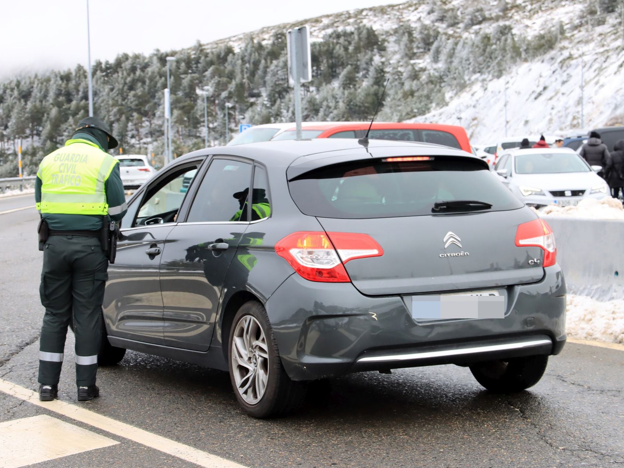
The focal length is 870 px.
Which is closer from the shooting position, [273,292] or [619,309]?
[273,292]

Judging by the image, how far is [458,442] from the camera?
13.7 ft

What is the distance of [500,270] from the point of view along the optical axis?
4422 millimetres

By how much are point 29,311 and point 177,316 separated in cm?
387

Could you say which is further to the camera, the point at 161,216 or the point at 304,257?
the point at 161,216

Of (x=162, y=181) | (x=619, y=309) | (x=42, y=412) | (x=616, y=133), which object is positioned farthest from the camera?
(x=616, y=133)

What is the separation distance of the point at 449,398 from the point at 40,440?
228cm

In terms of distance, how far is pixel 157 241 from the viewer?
5419 mm

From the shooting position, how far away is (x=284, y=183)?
15.1ft

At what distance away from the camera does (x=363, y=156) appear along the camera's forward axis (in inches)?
183

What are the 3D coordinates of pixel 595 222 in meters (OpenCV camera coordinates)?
(2.58, -0.10, 7.96)

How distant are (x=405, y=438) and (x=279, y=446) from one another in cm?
62

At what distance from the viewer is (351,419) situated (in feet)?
15.2

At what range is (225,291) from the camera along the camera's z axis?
4679 millimetres

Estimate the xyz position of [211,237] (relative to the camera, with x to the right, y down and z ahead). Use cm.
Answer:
(-56, 2, 490)

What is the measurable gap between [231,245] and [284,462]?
1294 millimetres

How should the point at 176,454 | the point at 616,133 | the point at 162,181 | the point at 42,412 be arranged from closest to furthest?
the point at 176,454 < the point at 42,412 < the point at 162,181 < the point at 616,133

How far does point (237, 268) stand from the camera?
181 inches

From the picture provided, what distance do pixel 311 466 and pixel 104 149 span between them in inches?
104

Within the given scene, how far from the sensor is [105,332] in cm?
601

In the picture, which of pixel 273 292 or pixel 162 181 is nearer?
pixel 273 292

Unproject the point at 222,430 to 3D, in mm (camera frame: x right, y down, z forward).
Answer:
(-456, 1000, 4429)

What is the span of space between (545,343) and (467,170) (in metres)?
1.02
